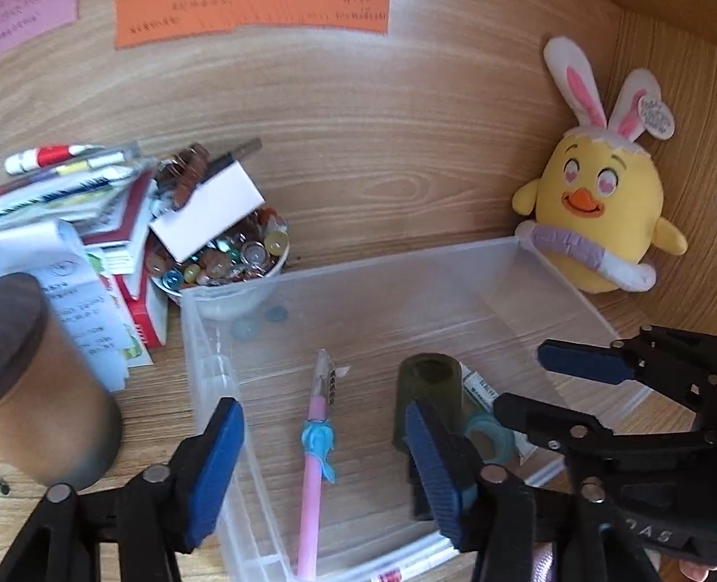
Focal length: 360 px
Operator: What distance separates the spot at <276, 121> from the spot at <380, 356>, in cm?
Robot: Just about 19.9 cm.
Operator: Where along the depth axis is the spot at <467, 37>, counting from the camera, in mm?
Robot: Estimated at 249 mm.
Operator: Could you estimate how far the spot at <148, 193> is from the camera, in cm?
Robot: 20.2 cm, roughly.
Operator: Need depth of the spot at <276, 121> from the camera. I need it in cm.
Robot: 25.3 cm from the camera.
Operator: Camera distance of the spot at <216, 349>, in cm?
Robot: About 22.2 cm from the camera.
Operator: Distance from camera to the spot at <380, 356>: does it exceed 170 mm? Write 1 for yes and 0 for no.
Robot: 1
